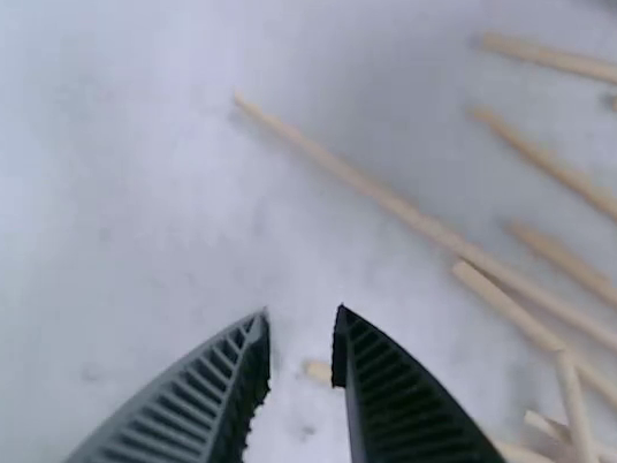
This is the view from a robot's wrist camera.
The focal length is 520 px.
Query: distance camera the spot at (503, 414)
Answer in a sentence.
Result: It's 15 centimetres away.
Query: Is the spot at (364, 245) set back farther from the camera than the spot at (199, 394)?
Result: Yes.
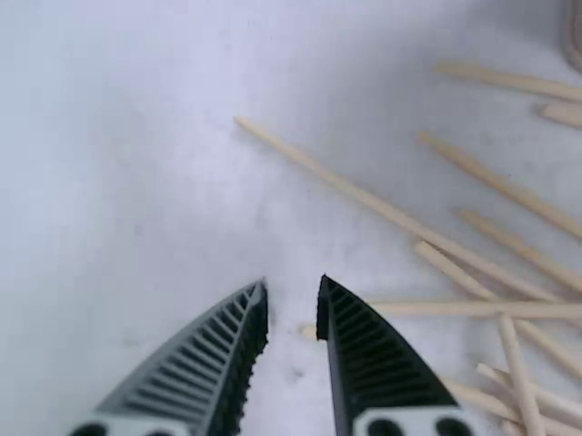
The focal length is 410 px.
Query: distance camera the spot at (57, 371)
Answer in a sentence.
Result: It's 18 centimetres away.
